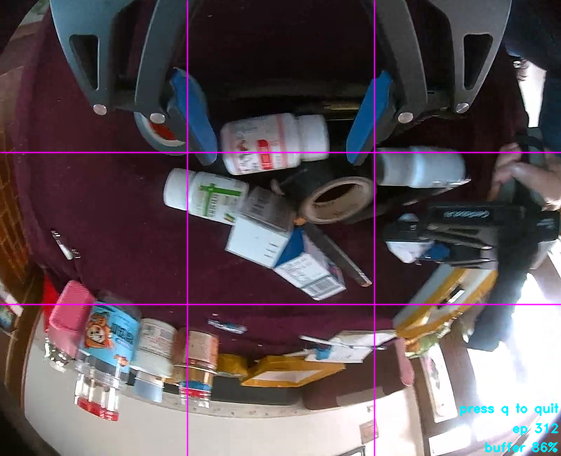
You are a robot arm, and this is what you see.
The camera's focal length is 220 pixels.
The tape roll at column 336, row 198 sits 6.9 in from the camera.
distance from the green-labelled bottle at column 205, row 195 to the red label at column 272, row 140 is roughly 2.3 in
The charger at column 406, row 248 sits 7.6 in from the camera.
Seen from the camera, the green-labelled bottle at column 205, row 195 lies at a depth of 5.4 in.
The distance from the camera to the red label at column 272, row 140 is 4.5 in.
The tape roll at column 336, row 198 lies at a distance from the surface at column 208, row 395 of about 15.3 in.
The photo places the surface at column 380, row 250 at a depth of 8.9 in.
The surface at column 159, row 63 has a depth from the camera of 1.7 in.
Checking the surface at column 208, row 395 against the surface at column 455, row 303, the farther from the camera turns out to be the surface at column 455, row 303.
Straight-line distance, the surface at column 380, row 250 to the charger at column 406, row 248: 1.5 in.
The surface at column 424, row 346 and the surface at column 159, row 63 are 111.7 in apart.
